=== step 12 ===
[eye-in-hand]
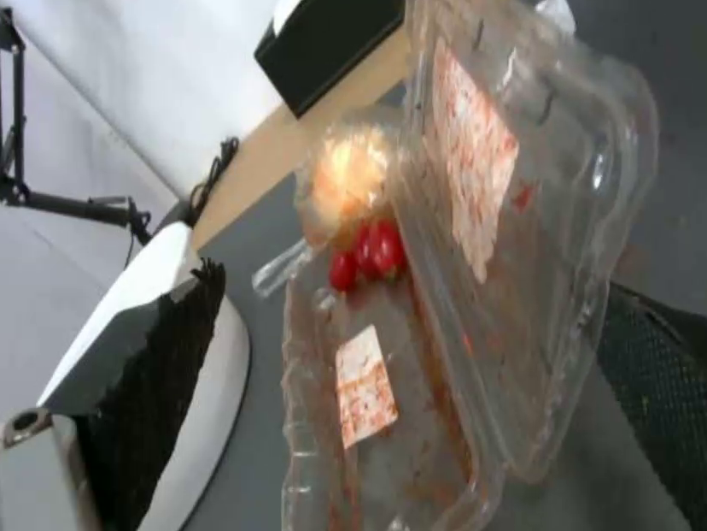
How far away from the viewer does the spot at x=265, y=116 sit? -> About 0.832 meters
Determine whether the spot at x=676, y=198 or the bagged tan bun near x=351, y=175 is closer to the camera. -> The spot at x=676, y=198
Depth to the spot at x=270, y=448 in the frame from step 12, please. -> About 0.275 meters
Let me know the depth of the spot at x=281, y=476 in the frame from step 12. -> About 0.255 meters
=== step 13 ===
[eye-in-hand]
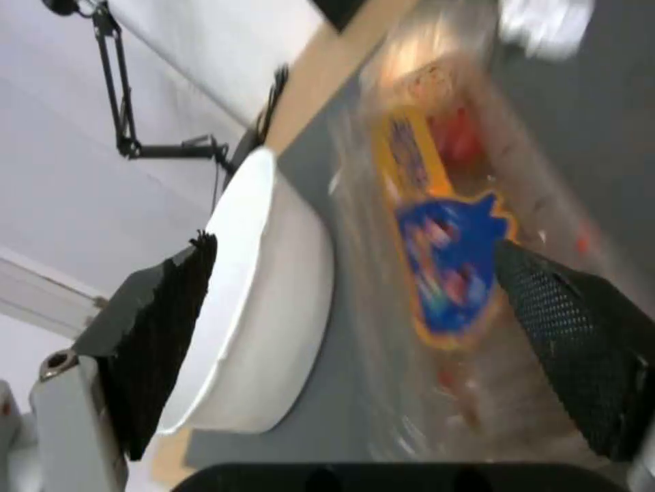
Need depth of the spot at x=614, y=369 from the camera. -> About 0.070 meters
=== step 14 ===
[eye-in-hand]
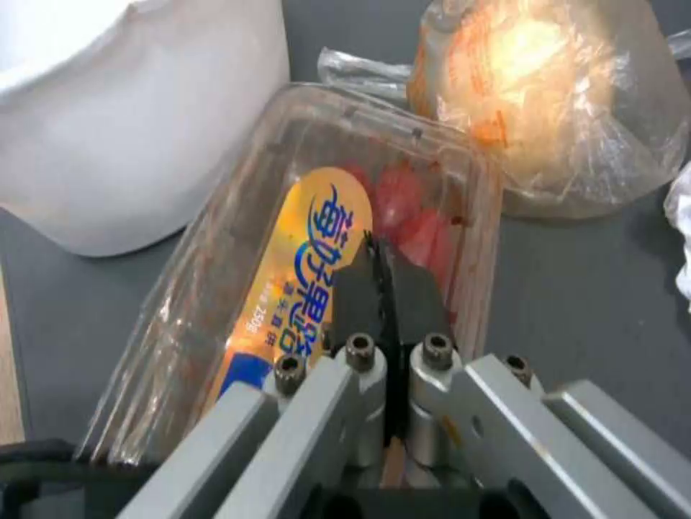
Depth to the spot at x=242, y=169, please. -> About 0.189 meters
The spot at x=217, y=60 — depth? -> About 0.162 meters
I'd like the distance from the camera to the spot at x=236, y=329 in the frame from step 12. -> About 0.345 meters
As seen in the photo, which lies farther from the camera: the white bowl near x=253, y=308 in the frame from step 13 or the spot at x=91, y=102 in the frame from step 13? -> The spot at x=91, y=102 in the frame from step 13
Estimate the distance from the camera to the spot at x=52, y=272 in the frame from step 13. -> About 0.846 meters
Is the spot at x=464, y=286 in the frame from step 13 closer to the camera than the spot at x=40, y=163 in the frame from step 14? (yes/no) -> No
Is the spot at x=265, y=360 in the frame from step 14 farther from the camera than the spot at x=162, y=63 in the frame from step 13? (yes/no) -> No
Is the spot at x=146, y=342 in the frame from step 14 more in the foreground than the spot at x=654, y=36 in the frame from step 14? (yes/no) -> No
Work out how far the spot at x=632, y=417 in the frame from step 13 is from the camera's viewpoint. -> About 0.067 meters
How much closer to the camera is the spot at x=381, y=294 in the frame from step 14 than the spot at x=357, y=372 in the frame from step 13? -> 0.142 meters
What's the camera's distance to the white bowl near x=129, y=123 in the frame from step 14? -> About 0.144 meters
